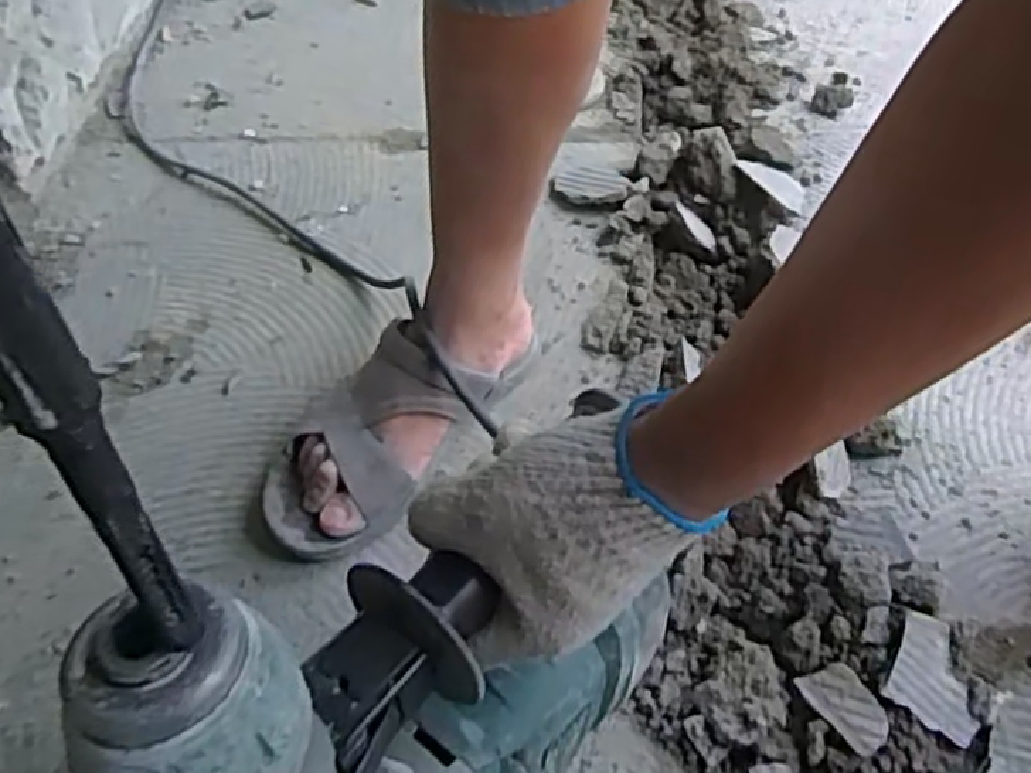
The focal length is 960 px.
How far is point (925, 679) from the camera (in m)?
0.61
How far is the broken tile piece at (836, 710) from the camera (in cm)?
59.6
